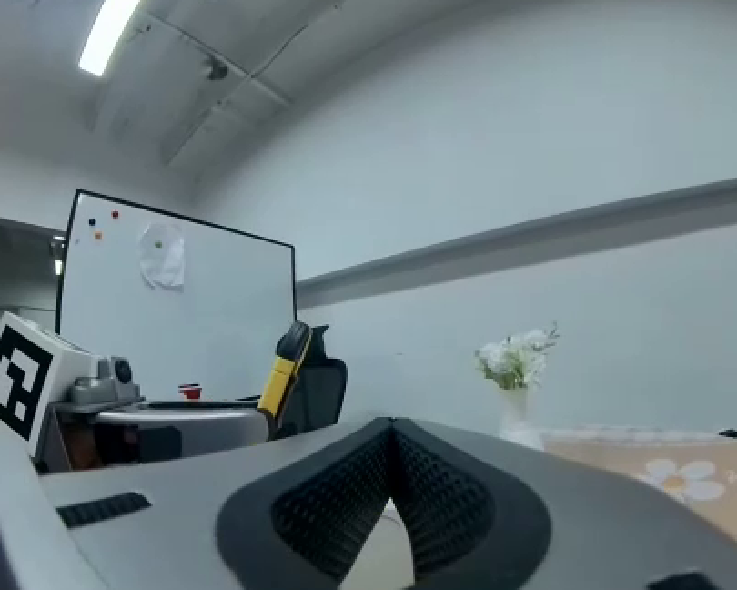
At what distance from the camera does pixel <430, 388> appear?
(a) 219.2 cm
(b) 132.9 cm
b
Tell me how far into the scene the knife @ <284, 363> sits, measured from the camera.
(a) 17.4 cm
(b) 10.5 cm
a
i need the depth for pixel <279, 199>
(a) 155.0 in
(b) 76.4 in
b
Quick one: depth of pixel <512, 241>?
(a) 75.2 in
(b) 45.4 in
b
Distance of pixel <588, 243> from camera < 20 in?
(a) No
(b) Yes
a
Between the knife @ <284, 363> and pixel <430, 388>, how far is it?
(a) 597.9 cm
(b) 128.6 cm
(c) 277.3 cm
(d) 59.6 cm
b
